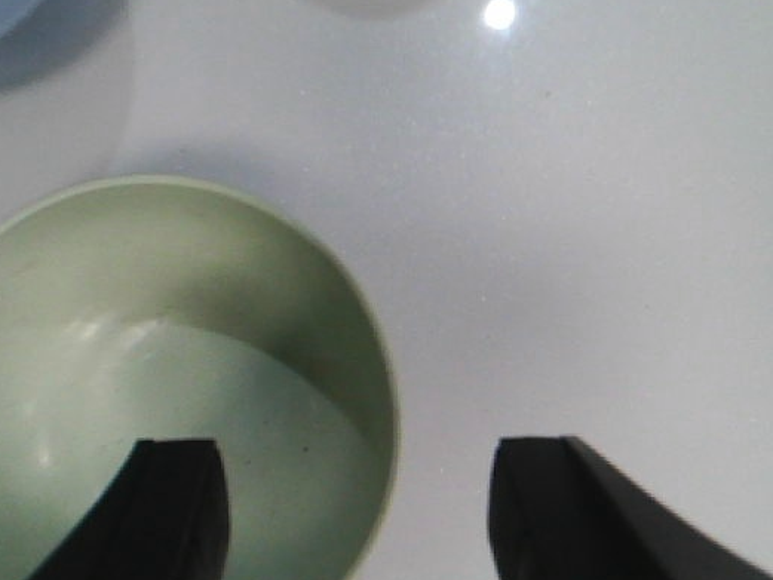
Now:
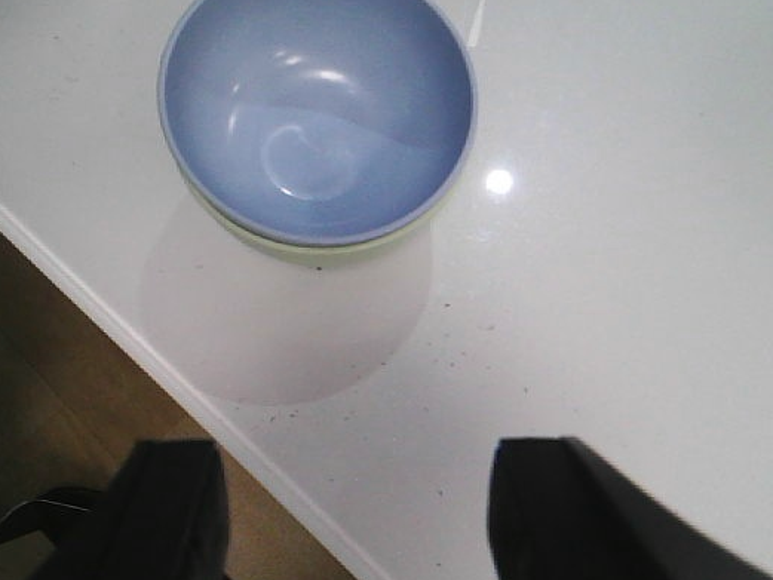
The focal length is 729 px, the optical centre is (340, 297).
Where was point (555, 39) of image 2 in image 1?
[543, 109]
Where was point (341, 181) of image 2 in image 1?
hidden
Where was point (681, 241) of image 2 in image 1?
[753, 482]
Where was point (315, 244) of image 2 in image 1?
out of view
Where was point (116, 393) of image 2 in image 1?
hidden
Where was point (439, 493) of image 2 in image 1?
out of view
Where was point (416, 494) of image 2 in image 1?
out of view
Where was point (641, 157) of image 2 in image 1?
[688, 330]
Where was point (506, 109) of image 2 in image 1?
[467, 254]
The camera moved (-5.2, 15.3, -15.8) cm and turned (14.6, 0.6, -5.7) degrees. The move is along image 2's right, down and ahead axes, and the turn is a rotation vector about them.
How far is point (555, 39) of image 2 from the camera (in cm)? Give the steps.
In image 1: (543, 109)
Lens distortion: small
Without the rotation = (543, 109) rotated by (-14.6, -0.6, 5.7) degrees = (537, 319)
Parallax in y = 319 − 39 = 280 px
Pixels from centre = 319 − 297 = 22 px
Depth = (focal length × move down − pixels from centre × move ahead) ÷ parallax = (729 × 15.3 − 22 × (-15.8)) ÷ 280 = (11153.7 − (-347.6)) ÷ 280 = 11501.3 ÷ 280 = 41.1 cm
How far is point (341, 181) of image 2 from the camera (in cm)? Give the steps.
In image 1: hidden, so can't triangulate
Depth by eye ≈ 35.9 cm
